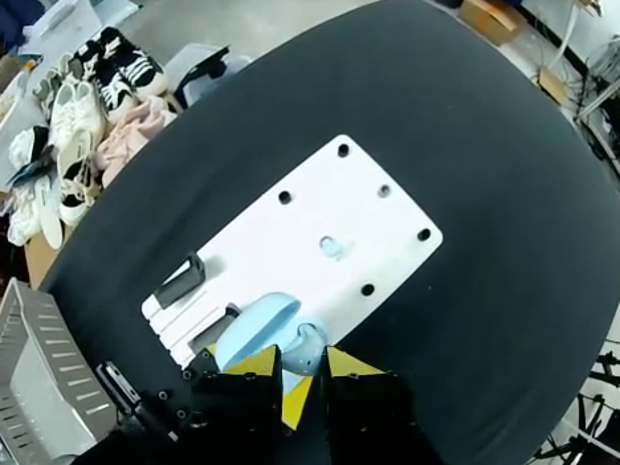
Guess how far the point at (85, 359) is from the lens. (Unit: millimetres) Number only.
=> 255
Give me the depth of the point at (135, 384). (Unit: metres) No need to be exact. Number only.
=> 0.25
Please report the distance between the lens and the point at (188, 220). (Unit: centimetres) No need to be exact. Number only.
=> 29
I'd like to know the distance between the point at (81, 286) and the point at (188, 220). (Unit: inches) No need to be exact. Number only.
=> 8
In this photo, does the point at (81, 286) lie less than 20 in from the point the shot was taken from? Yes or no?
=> Yes
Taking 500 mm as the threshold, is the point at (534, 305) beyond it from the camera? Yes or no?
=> No
